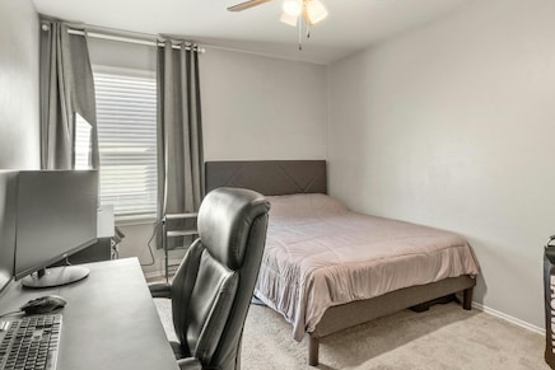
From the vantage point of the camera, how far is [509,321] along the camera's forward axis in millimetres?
2602

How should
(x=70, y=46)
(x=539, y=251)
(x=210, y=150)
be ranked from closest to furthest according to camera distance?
(x=539, y=251) → (x=70, y=46) → (x=210, y=150)

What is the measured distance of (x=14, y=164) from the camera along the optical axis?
224 centimetres

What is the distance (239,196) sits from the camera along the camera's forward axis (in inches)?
49.2

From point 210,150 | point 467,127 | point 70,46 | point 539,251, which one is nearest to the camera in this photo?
point 539,251

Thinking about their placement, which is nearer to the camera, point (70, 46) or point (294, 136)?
point (70, 46)

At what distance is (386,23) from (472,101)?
1.11 m

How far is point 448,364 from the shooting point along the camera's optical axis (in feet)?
7.00

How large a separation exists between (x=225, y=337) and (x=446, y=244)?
84.7 inches

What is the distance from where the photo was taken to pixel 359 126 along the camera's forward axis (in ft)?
13.5

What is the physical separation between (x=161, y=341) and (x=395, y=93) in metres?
3.30

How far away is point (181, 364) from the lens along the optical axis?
1.07 m

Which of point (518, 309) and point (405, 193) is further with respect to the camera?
point (405, 193)

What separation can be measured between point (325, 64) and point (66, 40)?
2964 mm

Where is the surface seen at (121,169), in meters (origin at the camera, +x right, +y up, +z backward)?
(-1.61, 0.17, -3.74)

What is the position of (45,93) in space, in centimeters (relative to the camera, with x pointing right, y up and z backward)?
(-210, 85, -327)

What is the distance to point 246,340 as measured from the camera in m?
2.55

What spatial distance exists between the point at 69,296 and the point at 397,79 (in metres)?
3.33

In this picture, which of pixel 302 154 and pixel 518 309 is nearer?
pixel 518 309

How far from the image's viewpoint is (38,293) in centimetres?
152

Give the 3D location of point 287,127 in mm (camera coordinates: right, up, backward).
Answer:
(142, 761, -4465)

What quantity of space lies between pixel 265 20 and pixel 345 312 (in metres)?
2.61

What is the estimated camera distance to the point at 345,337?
2.51 metres
